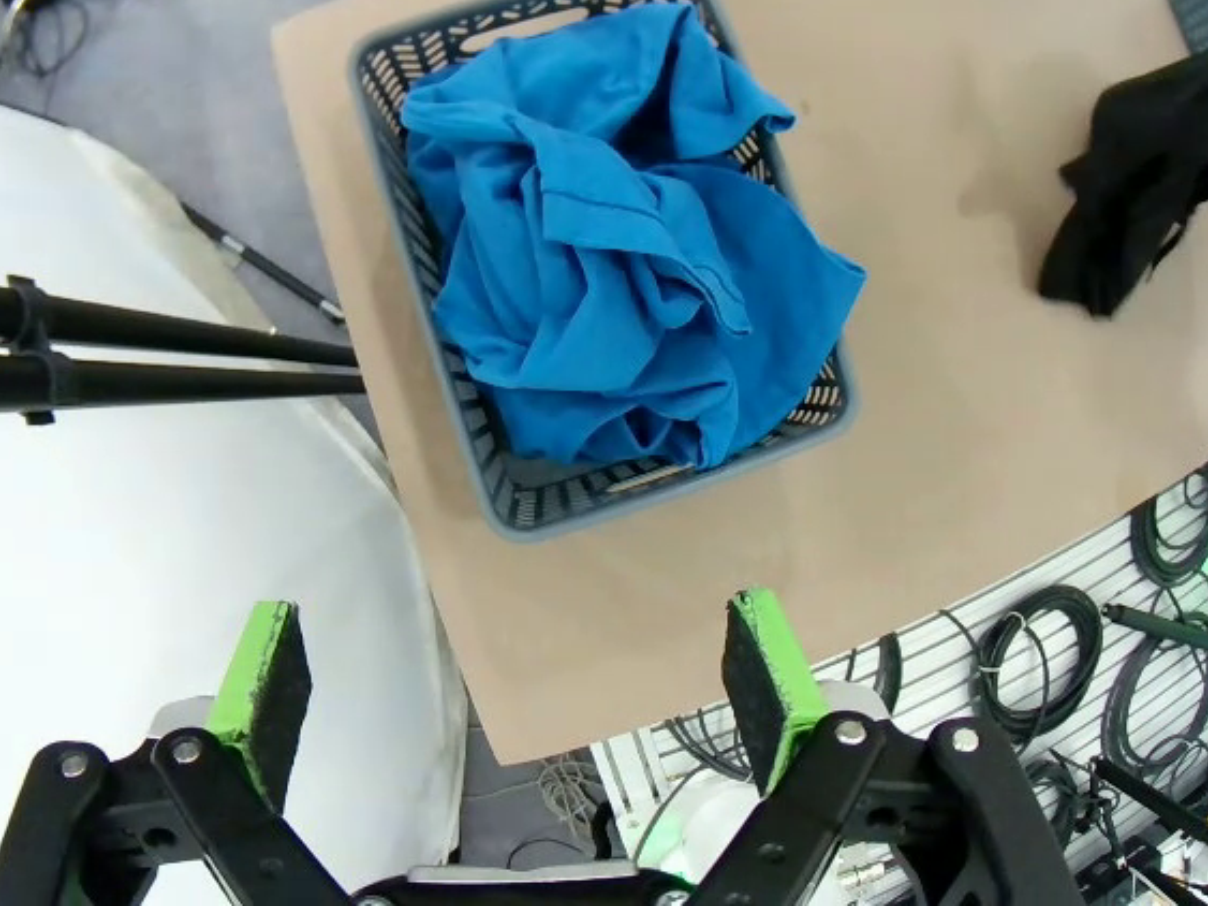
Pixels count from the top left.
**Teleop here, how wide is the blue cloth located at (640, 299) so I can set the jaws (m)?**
0.199 meters.

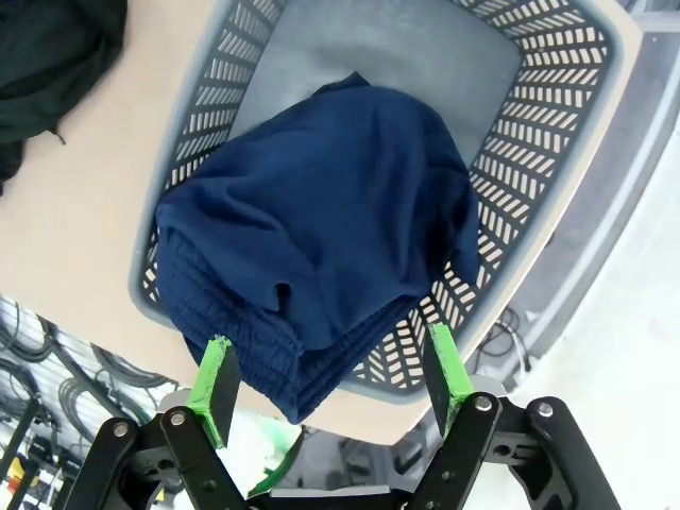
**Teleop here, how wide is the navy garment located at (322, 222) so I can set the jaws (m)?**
0.167 meters.

